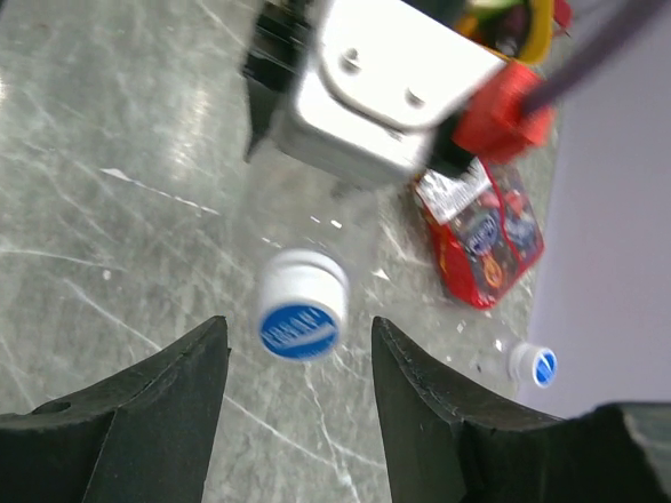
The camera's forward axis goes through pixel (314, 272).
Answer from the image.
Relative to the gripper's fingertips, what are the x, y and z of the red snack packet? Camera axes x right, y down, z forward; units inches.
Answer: (8.0, -3.4, 15.2)
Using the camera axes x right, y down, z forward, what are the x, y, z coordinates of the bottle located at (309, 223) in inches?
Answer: (-0.1, -0.7, 6.4)
